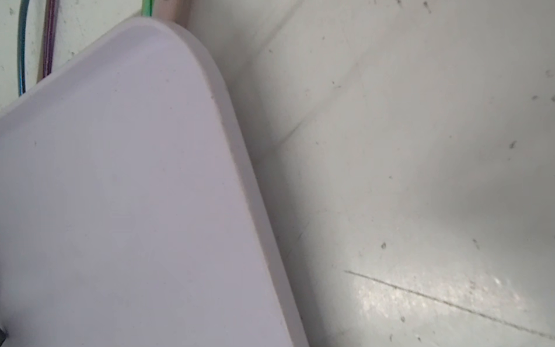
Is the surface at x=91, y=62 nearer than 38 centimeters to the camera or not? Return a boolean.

true

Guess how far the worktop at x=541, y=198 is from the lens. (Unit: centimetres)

9.9 centimeters

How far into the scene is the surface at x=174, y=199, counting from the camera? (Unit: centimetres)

19.0 centimeters

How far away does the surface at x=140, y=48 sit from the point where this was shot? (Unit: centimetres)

18.2 centimeters

